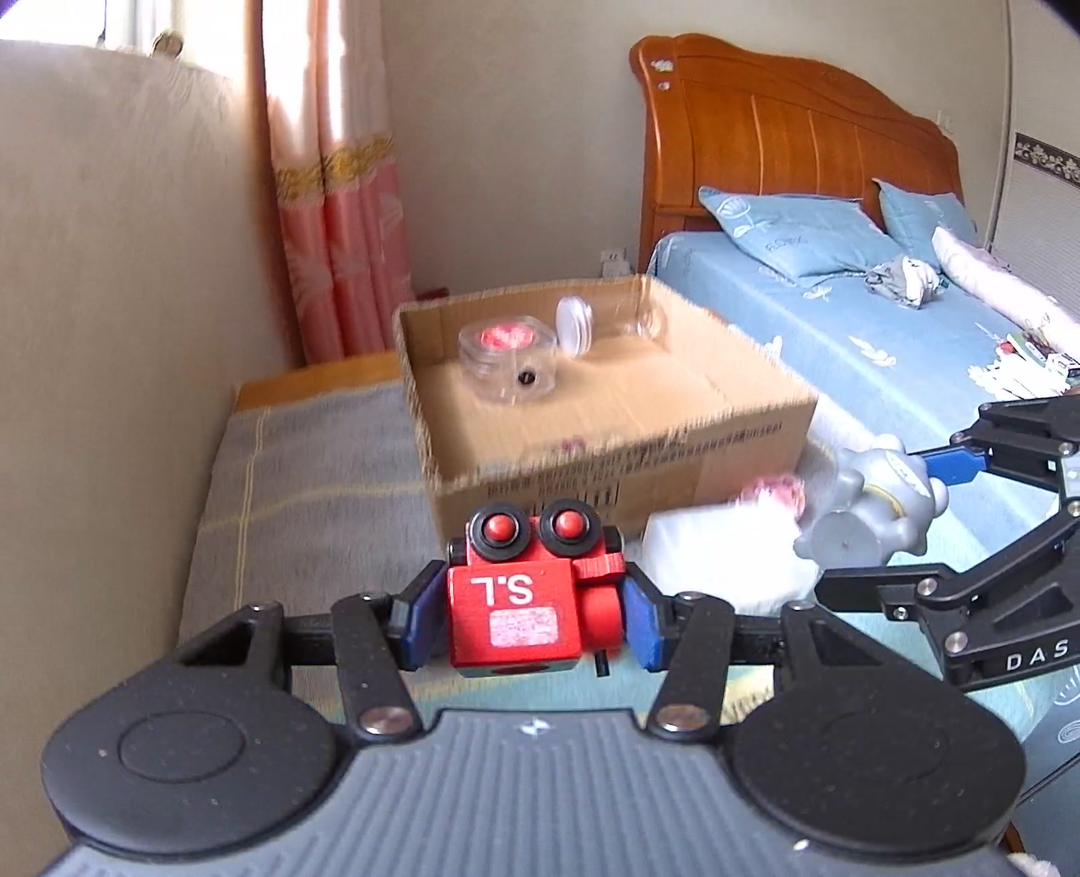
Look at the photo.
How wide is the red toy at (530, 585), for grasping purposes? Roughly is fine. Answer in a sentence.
A grasp on the red toy at (530, 585) requires a jaw opening of about 5 cm.

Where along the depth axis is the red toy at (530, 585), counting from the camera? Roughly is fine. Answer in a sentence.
The distance from the camera to the red toy at (530, 585) is 13 cm.

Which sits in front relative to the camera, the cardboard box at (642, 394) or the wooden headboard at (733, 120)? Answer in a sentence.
Measured from the camera, the closer of the cardboard box at (642, 394) and the wooden headboard at (733, 120) is the cardboard box.

